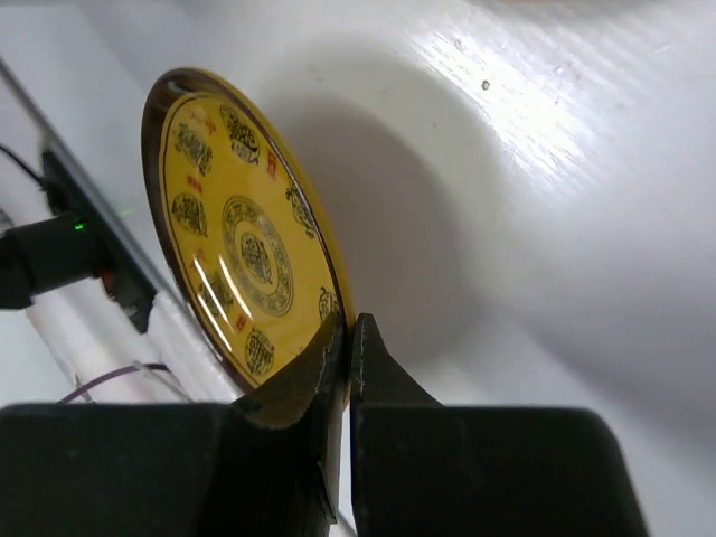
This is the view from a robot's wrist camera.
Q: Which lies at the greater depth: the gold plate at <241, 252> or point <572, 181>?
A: The gold plate at <241, 252>.
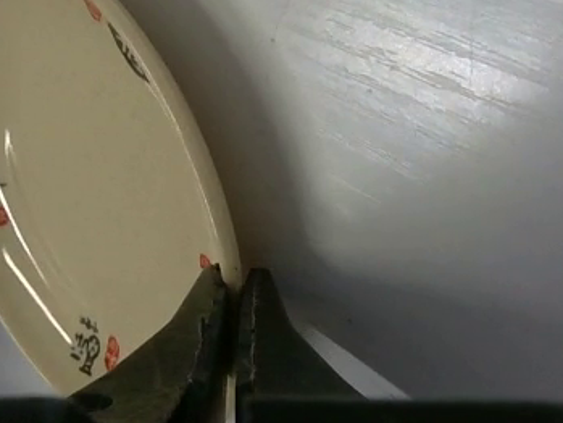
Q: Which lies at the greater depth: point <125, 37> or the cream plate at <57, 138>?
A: The cream plate at <57, 138>.
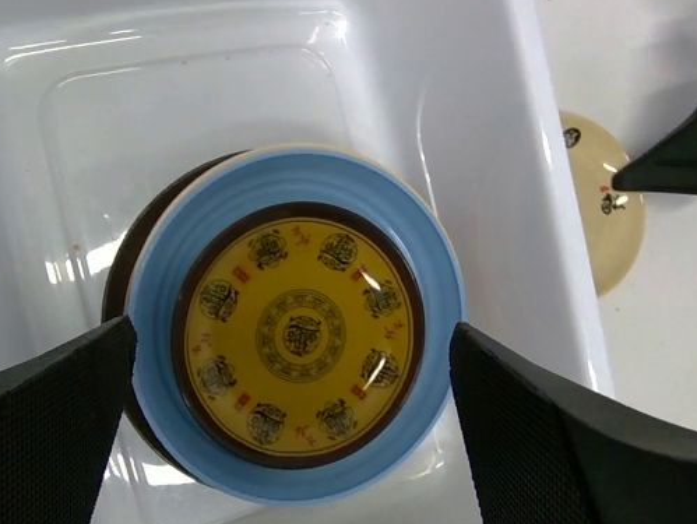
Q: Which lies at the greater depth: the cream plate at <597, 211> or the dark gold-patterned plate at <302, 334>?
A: The cream plate.
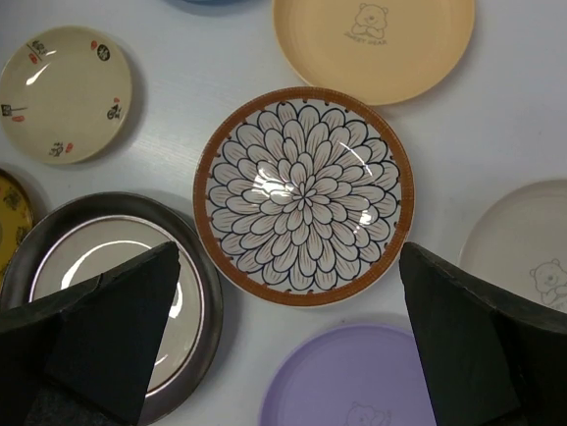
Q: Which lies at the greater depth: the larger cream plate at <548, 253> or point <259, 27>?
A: Point <259, 27>.
